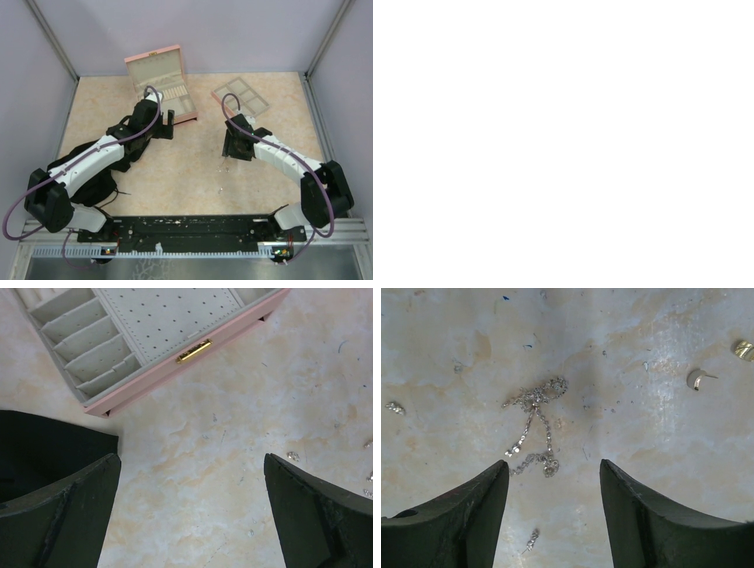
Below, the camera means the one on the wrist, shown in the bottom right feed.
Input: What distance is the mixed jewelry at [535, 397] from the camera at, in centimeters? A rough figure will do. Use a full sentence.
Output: In this image, the depth of the mixed jewelry at [535, 397] is roughly 19 centimeters.
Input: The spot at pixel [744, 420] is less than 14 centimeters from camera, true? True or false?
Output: false
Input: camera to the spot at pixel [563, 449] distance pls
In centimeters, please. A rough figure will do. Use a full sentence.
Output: Looking through the camera, the spot at pixel [563, 449] is about 21 centimeters away.
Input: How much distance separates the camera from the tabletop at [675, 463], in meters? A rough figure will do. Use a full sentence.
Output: From the lens, the tabletop at [675, 463] is about 0.20 meters away.
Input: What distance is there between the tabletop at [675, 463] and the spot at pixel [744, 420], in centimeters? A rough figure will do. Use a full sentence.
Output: From the tabletop at [675, 463] to the spot at pixel [744, 420] it is 6 centimeters.
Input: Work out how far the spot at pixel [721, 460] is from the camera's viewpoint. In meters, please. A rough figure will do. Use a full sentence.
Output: Seen from the camera, the spot at pixel [721, 460] lies at a depth of 0.20 meters.
